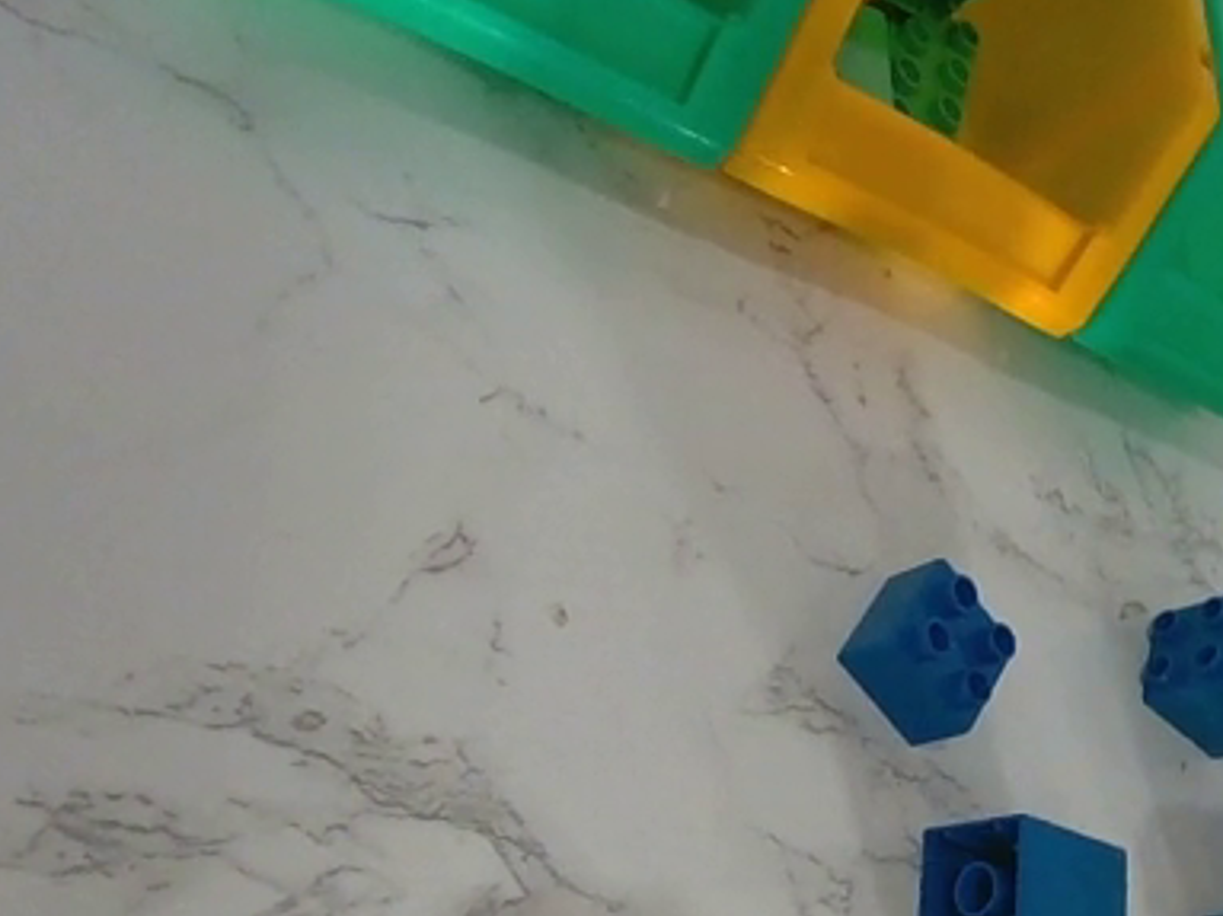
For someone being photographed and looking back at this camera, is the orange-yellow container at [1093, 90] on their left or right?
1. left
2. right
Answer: 1
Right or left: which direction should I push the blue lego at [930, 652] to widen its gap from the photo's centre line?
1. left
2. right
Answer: 2
